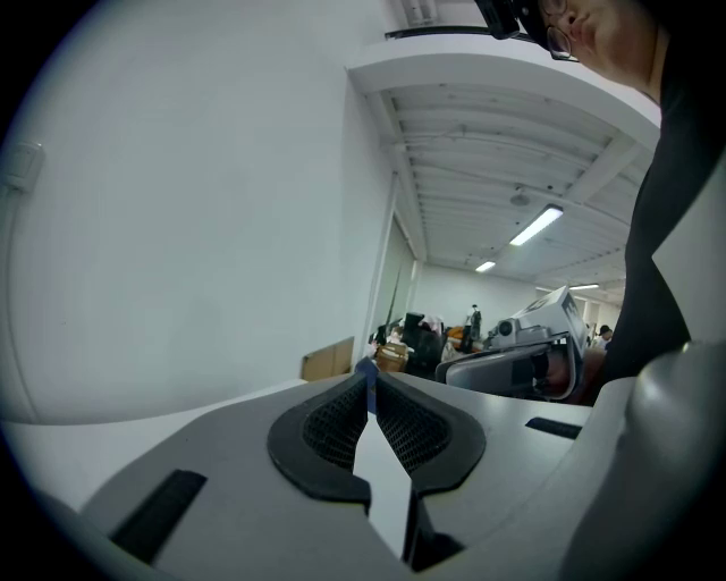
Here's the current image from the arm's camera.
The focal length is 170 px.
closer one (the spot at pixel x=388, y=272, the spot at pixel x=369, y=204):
The spot at pixel x=369, y=204.
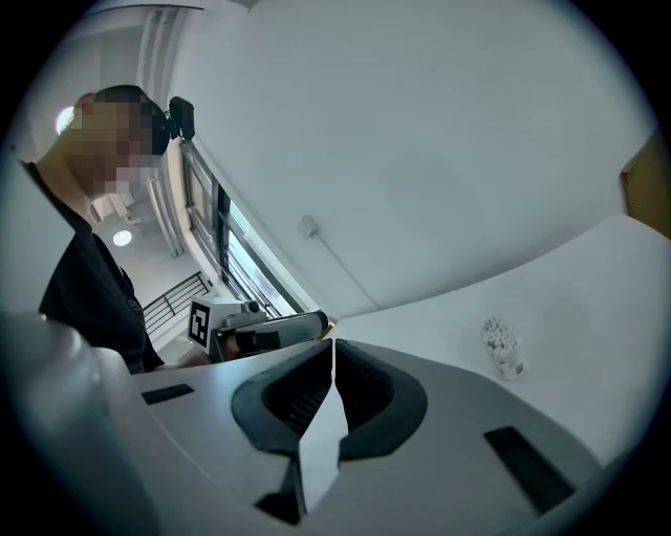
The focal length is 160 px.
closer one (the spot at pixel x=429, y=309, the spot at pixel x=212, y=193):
The spot at pixel x=429, y=309.
